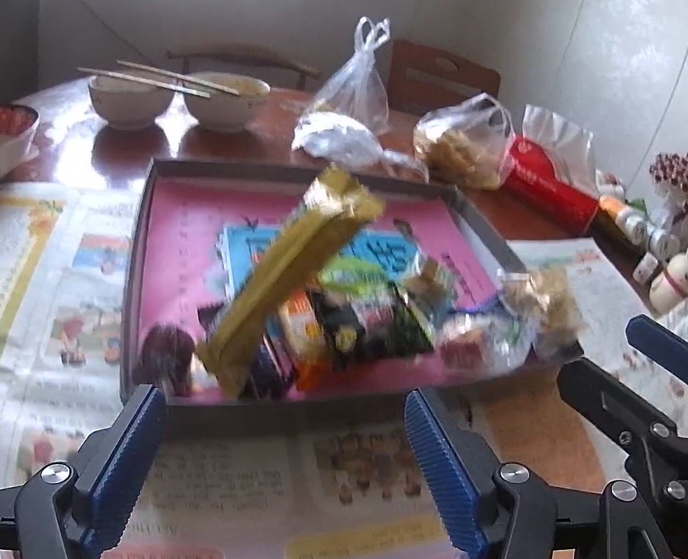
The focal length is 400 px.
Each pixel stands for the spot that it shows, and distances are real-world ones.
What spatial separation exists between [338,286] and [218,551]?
0.150 metres

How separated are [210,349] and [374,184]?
25.8 centimetres

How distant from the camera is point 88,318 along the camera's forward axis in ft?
0.691

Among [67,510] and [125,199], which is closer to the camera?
[67,510]

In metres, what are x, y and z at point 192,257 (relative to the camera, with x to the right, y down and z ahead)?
(-0.104, -0.015, 0.264)

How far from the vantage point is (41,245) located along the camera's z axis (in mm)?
239

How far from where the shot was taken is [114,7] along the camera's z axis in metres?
0.898

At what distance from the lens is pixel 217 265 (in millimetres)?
267

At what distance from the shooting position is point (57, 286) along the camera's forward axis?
219 mm

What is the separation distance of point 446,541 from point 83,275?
0.278 m

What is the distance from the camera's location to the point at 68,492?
58mm

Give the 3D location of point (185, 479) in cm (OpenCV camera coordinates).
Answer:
(-7.2, 9.5, 16.3)

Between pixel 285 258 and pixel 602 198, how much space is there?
2.201 feet

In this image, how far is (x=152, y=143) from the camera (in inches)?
16.03

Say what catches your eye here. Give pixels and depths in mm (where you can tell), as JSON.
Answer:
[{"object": "clear-wrapped snack", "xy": [541, 309]}, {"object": "long gold snack bar", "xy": [292, 276], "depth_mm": 173}, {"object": "dark tray", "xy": [141, 256]}]

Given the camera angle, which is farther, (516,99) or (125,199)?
(516,99)

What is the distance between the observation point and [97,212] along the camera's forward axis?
286mm
